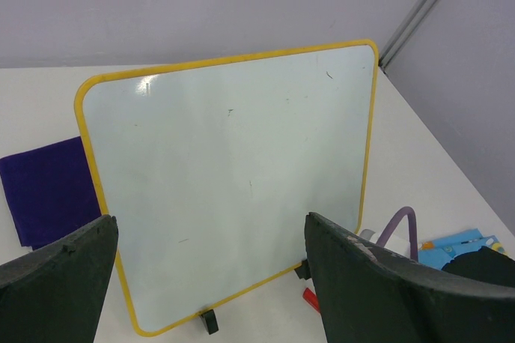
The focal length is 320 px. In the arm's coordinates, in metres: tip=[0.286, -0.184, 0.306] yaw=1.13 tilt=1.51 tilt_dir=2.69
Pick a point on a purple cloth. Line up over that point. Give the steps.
Purple cloth: at (49, 187)
Going straight down, the gripper lands at: (165, 333)
Error right in the image ~ -0.175 m
Error up in the image ~ 0.184 m
Image right, in the arm's axes = (cos(yaw), sin(yaw)) = (cos(1.13), sin(1.13)) = (0.427, 0.904)
Image up, in the arm's axes = (-sin(yaw), cos(yaw)) = (-0.904, 0.427)
Move = error right * image right + error up * image up = -0.175 * (0.427, 0.904) + 0.184 * (-0.904, 0.427) = (-0.241, -0.080) m
New position = tip + move = (0.286, -0.184) + (-0.241, -0.080) = (0.045, -0.264) m
Length of the move = sqrt((-0.241)**2 + (-0.080)**2) = 0.254 m
Lined up before the move (within 0.02 m)? 0.254 >= 0.02, so no
